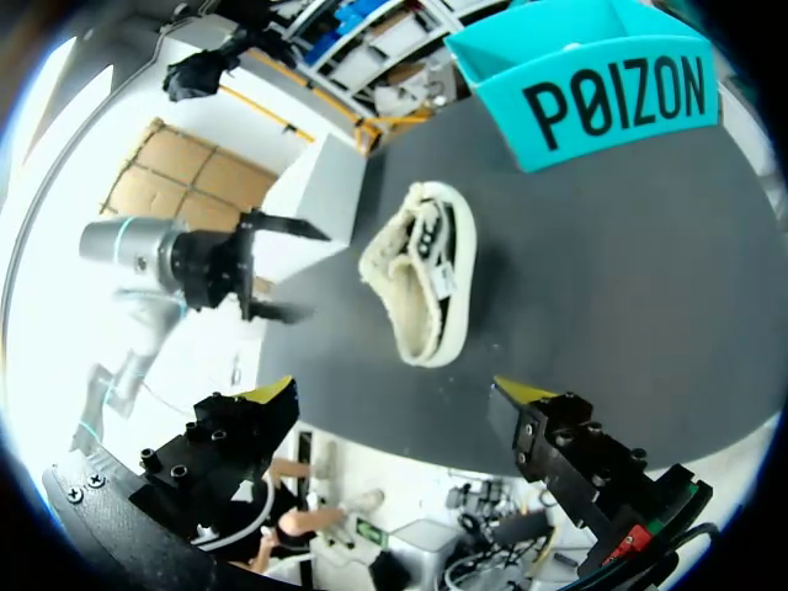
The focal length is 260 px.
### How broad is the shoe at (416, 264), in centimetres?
Maybe 13.4 cm.

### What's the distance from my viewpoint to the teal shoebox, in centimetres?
19.6 cm from the camera.

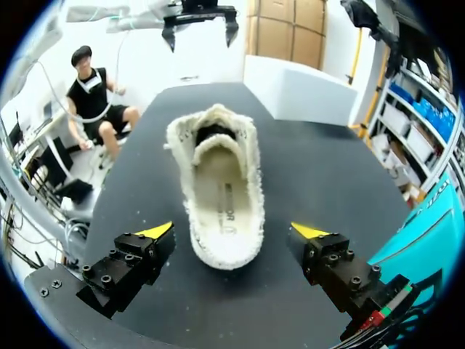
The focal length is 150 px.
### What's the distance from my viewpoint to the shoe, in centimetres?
14.7 cm from the camera.

